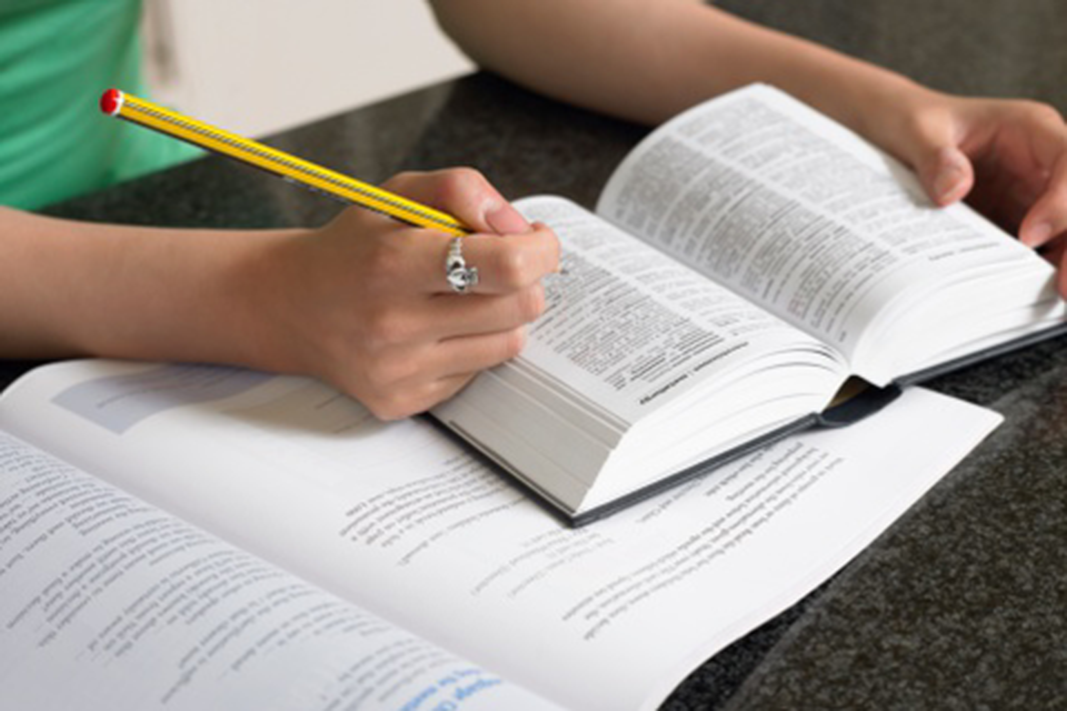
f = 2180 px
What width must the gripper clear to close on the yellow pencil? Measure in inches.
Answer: 0.2 inches
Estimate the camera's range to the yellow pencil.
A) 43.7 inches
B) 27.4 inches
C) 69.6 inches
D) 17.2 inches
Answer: B
